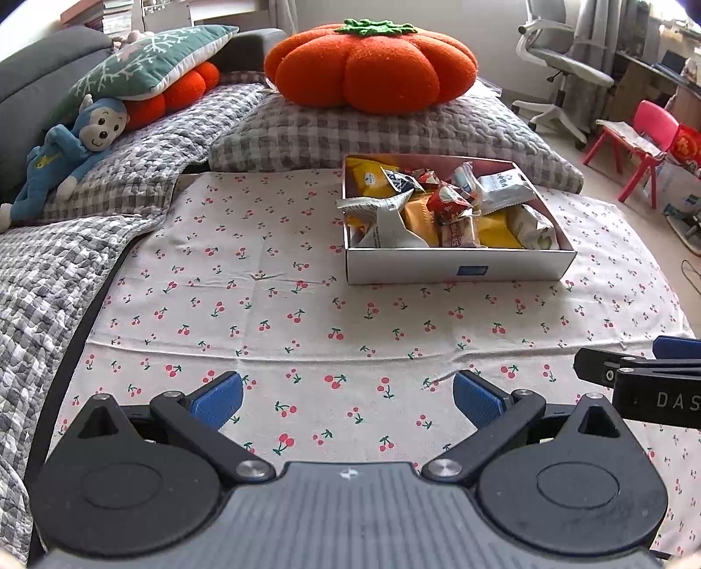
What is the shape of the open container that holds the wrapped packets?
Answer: Rectangular
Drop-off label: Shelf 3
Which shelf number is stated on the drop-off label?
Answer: Shelf 3
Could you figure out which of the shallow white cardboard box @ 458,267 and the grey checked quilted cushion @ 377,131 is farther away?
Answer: The grey checked quilted cushion.
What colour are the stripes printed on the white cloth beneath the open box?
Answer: It has red cherries, not stripes.
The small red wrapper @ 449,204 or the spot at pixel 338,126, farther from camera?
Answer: The spot at pixel 338,126.
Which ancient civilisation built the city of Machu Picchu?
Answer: The Inca civilisation
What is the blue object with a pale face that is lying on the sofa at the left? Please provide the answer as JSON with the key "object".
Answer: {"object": "plush monkey toy"}
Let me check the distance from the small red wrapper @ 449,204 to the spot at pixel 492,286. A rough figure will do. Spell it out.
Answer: Nine centimetres.
